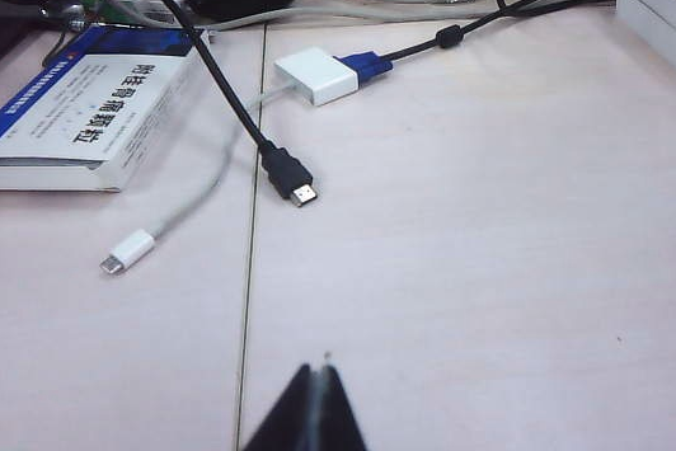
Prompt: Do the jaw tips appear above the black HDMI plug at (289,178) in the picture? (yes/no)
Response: No.

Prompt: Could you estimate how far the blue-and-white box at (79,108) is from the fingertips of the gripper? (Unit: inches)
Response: I estimate 13.4 in.

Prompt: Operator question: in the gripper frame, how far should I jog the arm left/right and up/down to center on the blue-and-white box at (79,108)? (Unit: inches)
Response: Move 7.3 in to the left and 3.2 in down.

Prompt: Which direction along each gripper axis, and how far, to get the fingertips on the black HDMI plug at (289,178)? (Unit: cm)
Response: The fingertips will meet the black HDMI plug at (289,178) after a gripper-frame move of 4.2 cm to the left, 9.7 cm down and 21.6 cm forward.

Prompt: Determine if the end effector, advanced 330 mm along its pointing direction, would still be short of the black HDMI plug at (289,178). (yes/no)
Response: no

